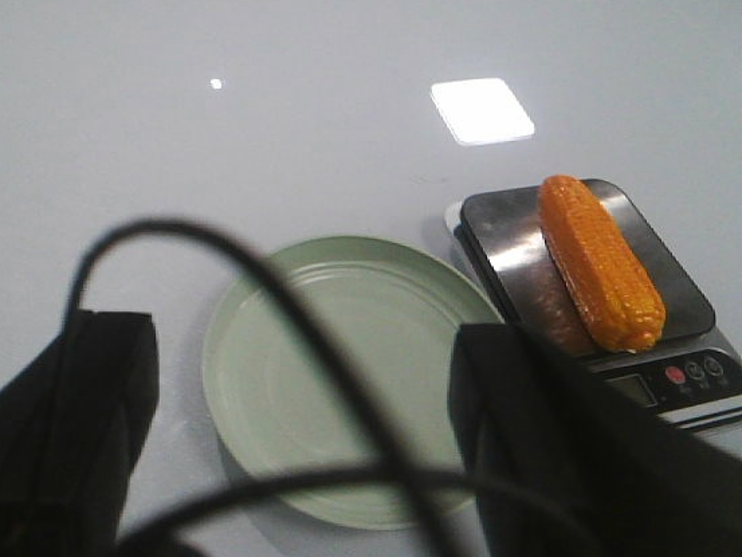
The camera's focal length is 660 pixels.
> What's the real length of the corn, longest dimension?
About 12.8 centimeters.
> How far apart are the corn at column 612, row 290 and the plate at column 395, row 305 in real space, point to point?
About 13.7 centimeters.
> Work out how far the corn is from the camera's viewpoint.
About 39.6 centimeters.
